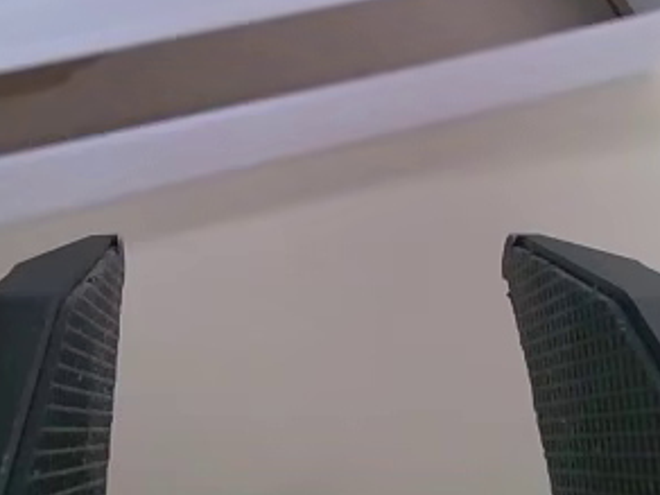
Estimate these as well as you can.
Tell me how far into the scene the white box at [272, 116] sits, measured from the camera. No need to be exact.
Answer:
The white box at [272, 116] sits about 17 centimeters away.
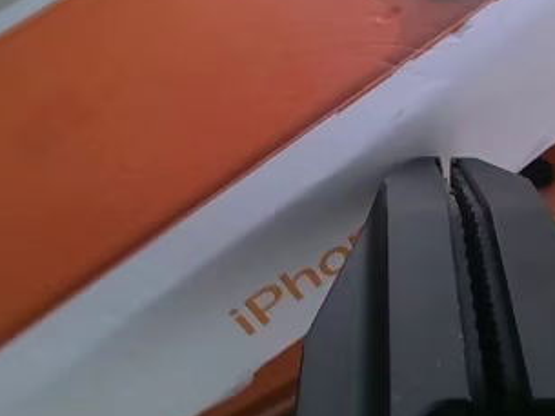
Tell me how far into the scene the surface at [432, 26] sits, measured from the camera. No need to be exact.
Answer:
The surface at [432, 26] sits about 10 centimeters away.
